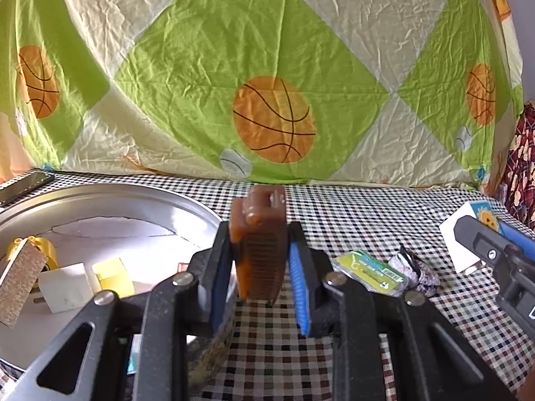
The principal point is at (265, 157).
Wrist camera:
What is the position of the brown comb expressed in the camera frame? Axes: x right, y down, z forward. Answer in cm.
0.0, 3.5, 10.6
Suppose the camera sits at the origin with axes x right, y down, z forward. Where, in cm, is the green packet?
11.3, 11.0, 23.4
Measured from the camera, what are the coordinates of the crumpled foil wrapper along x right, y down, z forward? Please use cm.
16.8, 11.0, 22.5
